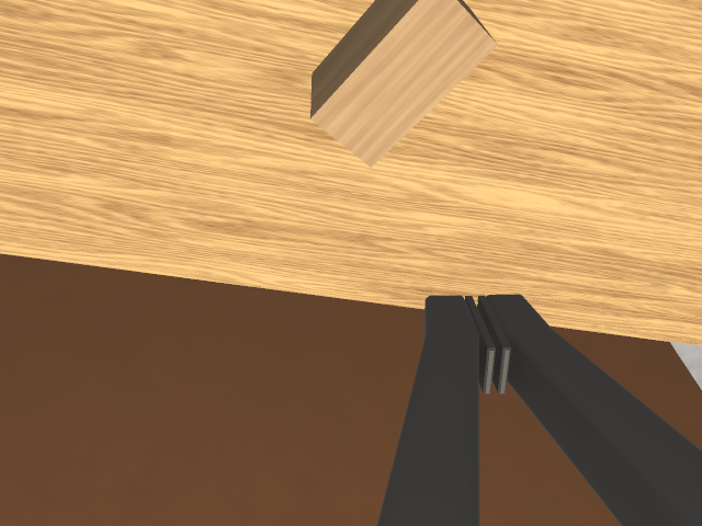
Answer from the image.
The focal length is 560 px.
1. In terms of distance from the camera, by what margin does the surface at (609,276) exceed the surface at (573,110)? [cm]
9.5 centimeters
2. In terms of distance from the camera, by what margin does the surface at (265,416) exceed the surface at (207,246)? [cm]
28.4 centimeters
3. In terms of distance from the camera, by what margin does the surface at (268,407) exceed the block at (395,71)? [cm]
44.4 centimeters
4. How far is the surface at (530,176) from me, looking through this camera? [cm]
40.5 centimeters
